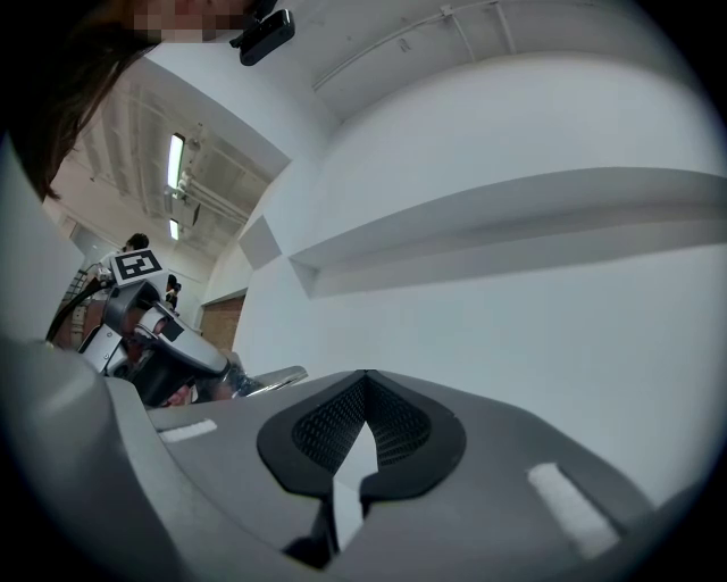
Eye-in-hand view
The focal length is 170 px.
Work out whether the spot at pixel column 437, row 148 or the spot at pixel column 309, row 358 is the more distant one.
The spot at pixel column 309, row 358, it's more distant.
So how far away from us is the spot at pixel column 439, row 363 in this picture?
It's about 383mm away.
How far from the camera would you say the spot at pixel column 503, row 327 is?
Depth: 318mm.
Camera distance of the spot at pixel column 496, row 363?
Roughly 304mm.
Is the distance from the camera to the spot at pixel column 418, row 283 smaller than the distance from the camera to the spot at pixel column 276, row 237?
Yes.
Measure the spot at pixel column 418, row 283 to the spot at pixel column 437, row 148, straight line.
Best guess: 407mm.
